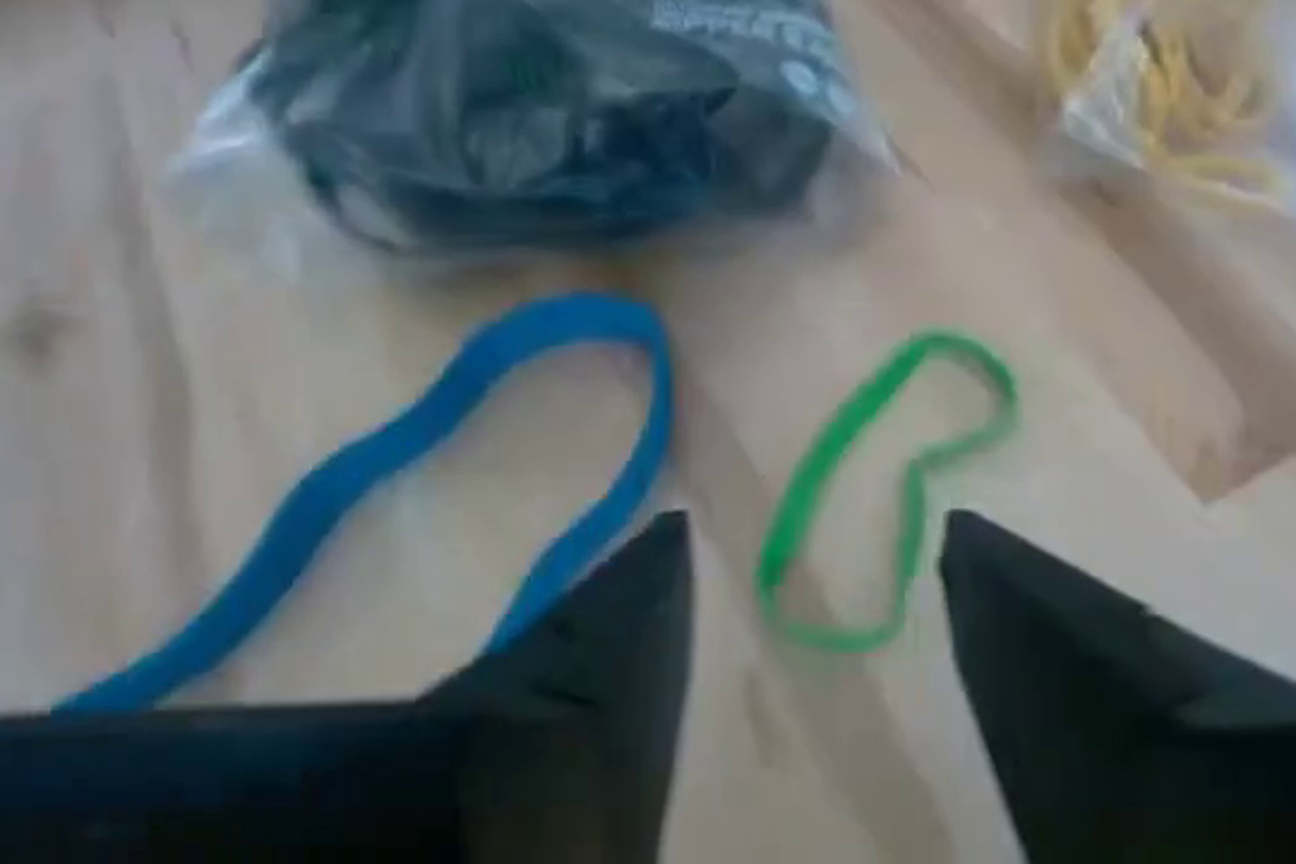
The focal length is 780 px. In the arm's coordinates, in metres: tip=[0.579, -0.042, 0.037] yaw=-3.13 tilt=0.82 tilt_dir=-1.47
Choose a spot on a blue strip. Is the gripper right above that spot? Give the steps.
Blue strip: pixel (572, 320)
Going straight down, the gripper lands at: (835, 626)
Error right in the image ≈ -0.055 m
Error up in the image ≈ 0.068 m
Image right, in the arm's axes = (cos(yaw), sin(yaw)) = (cos(-3.13), sin(-3.13)) = (-1.000, -0.012)
Image up, in the arm's axes = (-sin(yaw), cos(yaw)) = (0.012, -1.000)
Move = error right · image right + error up · image up = -0.055 · (-1.000, -0.012) + 0.068 · (0.012, -1.000) = (0.056, -0.067) m
Target = tip + move = (0.579, -0.042) + (0.056, -0.067) = (0.635, -0.109) m
Length of the move = √(0.056² + (-0.067)²) = 0.087 m
Lined up (within 0.02 m)? 0.087 ≥ 0.02, so no
